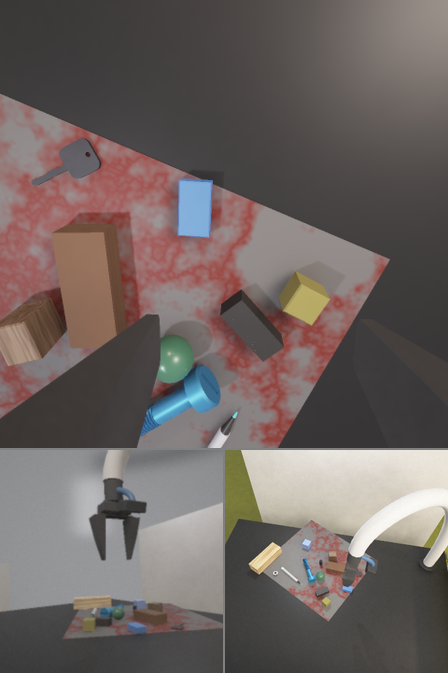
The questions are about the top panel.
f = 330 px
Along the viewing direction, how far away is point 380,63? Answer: 24.0 cm.
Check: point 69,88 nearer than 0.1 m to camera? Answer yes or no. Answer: No.
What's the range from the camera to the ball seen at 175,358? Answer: 27.3 cm.
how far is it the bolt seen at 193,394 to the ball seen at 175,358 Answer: 3.8 cm.
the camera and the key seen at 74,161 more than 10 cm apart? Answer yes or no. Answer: Yes.
